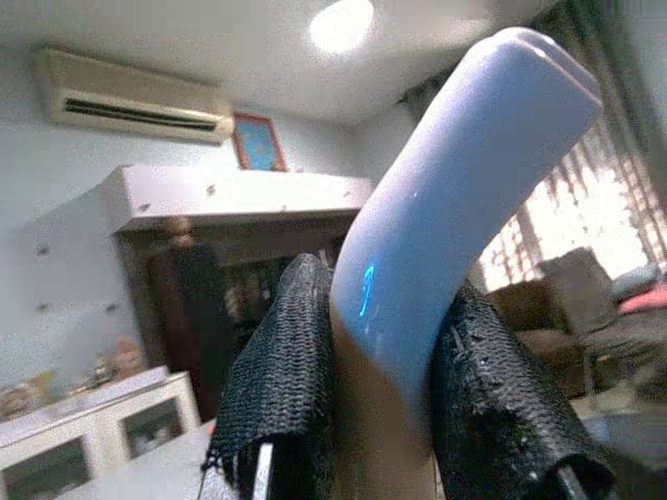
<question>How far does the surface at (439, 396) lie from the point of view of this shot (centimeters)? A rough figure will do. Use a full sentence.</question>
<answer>In this image, the depth of the surface at (439, 396) is roughly 7 cm.</answer>
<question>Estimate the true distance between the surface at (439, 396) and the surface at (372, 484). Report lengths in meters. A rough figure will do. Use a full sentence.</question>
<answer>The surface at (372, 484) lies at a distance from the surface at (439, 396) of about 0.02 m.</answer>
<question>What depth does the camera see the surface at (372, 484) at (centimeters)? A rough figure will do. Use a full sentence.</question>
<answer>The depth of the surface at (372, 484) is 7 cm.</answer>
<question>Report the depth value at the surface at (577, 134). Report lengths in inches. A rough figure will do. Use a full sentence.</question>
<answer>Measured from the camera, the surface at (577, 134) is 3 in away.</answer>
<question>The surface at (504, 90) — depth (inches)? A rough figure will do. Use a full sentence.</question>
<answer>The surface at (504, 90) lies at roughly 3 in from the camera.</answer>
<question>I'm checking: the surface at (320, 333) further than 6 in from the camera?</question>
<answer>No.</answer>
